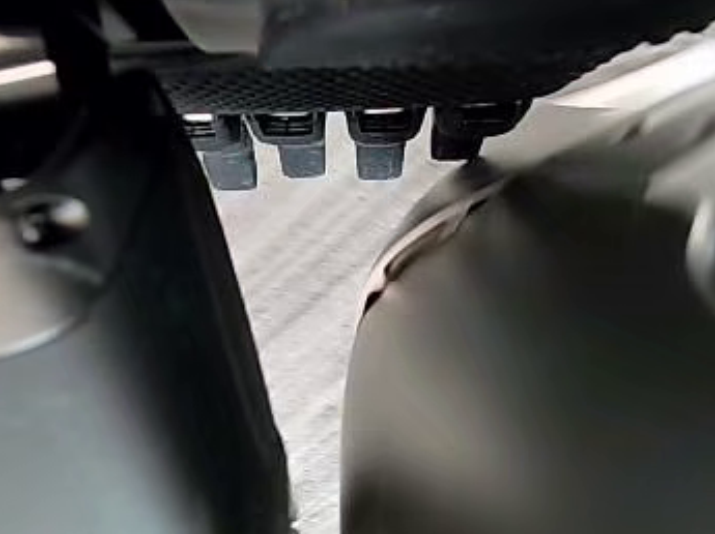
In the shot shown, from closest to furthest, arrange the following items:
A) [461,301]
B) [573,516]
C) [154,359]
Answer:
[154,359] → [573,516] → [461,301]

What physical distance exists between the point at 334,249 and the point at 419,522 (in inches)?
19.48

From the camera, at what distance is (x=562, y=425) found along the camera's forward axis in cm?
10.0

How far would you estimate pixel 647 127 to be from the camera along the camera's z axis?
0.174 meters

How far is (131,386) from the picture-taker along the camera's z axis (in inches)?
1.91

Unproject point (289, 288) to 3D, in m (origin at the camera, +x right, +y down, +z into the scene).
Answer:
(-0.067, 0.021, 0.603)

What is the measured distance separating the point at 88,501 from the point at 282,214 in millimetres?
549

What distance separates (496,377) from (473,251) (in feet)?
0.173

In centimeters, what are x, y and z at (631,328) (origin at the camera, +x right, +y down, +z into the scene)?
(4.8, 1.1, 11.1)

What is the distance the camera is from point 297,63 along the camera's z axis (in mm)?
69

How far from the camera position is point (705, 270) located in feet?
0.378

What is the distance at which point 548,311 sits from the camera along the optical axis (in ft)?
0.422

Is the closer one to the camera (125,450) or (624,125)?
(125,450)

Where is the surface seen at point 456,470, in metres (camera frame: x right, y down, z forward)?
(0.017, 0.034, 0.105)

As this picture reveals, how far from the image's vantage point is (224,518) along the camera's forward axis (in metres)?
0.059

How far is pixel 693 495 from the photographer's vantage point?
0.077 metres

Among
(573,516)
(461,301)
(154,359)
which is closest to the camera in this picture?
(154,359)

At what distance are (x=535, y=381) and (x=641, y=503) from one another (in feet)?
0.111

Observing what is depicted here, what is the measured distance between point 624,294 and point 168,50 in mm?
93

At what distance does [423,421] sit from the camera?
12.1 centimetres

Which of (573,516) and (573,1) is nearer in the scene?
(573,1)
